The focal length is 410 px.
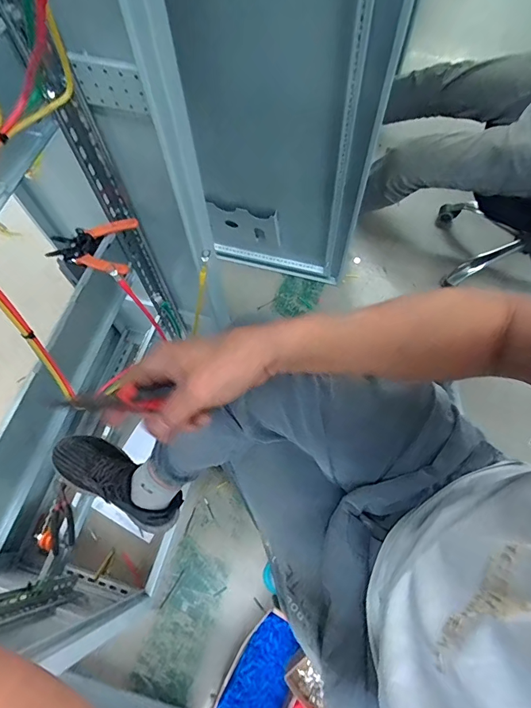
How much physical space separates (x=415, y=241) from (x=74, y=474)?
1.243 meters

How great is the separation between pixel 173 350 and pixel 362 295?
1088mm

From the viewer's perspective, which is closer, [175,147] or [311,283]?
[175,147]

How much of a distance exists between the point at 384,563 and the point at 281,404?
21.9 centimetres

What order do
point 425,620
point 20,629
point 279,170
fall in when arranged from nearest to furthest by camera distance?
point 425,620
point 20,629
point 279,170

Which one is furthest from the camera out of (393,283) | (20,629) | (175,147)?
(393,283)

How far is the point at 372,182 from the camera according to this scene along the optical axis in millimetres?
1010

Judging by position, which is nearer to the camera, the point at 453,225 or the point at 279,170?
the point at 279,170

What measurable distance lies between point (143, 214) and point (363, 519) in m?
0.619

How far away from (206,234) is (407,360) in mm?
441

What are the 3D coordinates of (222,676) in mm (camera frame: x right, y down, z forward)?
(-99, 747, 938)

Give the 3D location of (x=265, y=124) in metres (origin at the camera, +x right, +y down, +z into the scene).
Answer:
(-0.001, -0.473, 0.835)

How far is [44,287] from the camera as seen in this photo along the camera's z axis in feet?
3.891

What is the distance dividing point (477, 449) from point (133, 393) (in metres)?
0.426

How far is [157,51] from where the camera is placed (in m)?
0.417

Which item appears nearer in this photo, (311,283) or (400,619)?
(400,619)

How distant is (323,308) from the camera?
4.409ft

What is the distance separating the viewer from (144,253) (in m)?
0.817

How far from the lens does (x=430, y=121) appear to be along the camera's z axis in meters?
1.242

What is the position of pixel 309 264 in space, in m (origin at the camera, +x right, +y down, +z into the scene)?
(0.139, -0.282, 1.278)

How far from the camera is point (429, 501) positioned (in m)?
0.487

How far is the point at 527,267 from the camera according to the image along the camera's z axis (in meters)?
1.283

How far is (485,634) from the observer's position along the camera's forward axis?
0.769 ft
